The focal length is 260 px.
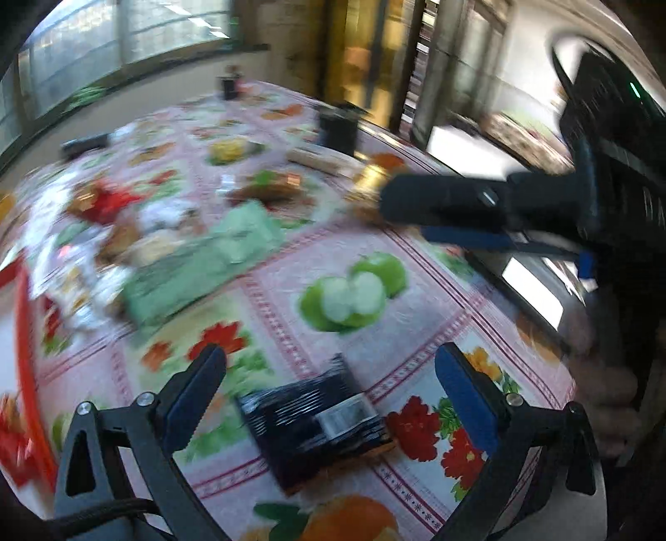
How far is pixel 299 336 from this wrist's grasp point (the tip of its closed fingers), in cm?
2.8

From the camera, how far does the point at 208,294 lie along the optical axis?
0.163 m

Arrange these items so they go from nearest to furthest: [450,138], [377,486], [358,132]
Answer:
[377,486] → [358,132] → [450,138]

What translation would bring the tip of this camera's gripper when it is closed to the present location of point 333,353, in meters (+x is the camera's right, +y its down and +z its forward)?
(0.002, 0.012, 0.015)

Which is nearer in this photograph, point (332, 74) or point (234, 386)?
point (234, 386)

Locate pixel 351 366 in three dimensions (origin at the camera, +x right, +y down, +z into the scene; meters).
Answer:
(0.012, 0.053, 0.141)

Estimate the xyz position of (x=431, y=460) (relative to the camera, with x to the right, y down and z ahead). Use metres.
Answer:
(0.056, 0.102, 0.105)

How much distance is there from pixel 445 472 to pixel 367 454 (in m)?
0.052

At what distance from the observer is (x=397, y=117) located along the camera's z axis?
1563 millimetres

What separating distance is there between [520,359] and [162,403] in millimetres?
210

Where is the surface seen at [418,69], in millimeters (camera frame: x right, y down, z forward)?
(693, -1596, 1423)

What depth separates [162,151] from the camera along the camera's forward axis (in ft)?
0.958

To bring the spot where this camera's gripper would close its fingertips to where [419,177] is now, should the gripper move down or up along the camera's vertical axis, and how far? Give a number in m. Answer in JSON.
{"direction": "up", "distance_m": 0.065}

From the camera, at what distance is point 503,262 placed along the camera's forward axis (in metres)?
0.184

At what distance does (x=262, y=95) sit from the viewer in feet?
1.492

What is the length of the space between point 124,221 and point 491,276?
1.033ft

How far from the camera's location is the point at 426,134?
5.404 ft

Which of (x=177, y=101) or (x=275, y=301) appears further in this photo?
(x=177, y=101)

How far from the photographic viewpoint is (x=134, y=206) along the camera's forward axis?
184 mm

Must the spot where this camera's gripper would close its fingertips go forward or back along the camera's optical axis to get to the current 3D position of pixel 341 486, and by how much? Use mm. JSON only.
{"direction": "back", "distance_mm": 33}

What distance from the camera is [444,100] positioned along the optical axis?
1.483 metres

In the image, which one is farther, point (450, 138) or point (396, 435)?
point (450, 138)

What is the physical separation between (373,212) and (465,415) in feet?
0.543

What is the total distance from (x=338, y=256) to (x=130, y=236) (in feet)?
0.574

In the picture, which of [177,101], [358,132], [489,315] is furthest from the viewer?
[177,101]

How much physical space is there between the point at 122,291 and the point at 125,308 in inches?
0.47

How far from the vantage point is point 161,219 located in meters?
0.180
